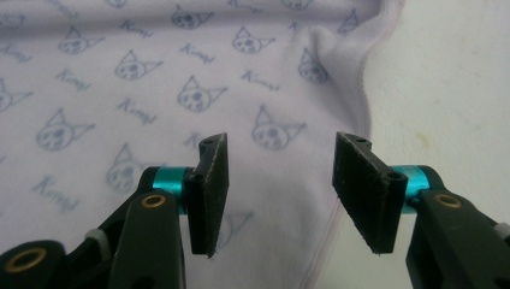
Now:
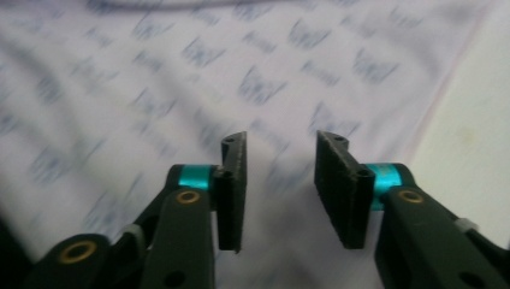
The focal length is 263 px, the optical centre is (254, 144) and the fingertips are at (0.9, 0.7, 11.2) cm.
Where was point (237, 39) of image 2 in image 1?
[175, 49]
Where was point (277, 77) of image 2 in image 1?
[217, 85]
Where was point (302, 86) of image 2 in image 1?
[244, 92]
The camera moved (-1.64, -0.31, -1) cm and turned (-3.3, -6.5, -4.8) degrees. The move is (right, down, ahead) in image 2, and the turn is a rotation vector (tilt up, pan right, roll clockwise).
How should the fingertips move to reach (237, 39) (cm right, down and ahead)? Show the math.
Same point in image 1: (175, 49)
Lens distortion: small
Without the rotation = (175, 49) rotated by (3.3, 6.5, 4.8) degrees = (214, 29)
Parallax in x = 214 - 237 = -23 px
Pixels from centre = 214 - 254 = -40 px
Depth = (focal length · move right - pixels from centre · move ahead) / parallax = (263 · (-1.64) - (-40) · (-1)) / (-23) = (-431.32 - 40) / (-23) = -471.32 / (-23) = 20.5 cm
Right of the camera = (x - centre x) · depth / focal length = (237 - 254) · 20.5 / 263 = -1.3 cm
Down from the camera = (y - centre y) · depth / focal length = (39 - 144) · 20.5 / 263 = -8.2 cm
Offset = (right, down, depth) - fingertips = (-1.3, -8.2, 20.5) - (0.9, 0.7, 11.2) = (-2.2, -8.9, 9.3) cm
Between the fingers? no
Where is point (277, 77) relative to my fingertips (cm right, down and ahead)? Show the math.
Same point in image 1: (217, 85)
Lens distortion: small
Without the rotation = (217, 85) rotated by (3.3, 6.5, 4.8) degrees = (252, 68)
Parallax in x = 252 - 277 = -25 px
Pixels from centre = 252 - 254 = -2 px
Depth = (focal length · move right - pixels from centre · move ahead) / parallax = (263 · (-1.64) - (-2) · (-1)) / (-25) = (-431.32 - 2) / (-25) = -433.32 / (-25) = 17.3 cm
Right of the camera = (x - centre x) · depth / focal length = (277 - 254) · 17.3 / 263 = 1.5 cm
Down from the camera = (y - centre y) · depth / focal length = (77 - 144) · 17.3 / 263 = -4.4 cm
Offset = (right, down, depth) - fingertips = (1.5, -4.4, 17.3) - (0.9, 0.7, 11.2) = (0.6, -5.1, 6.1) cm
Between the fingers? no
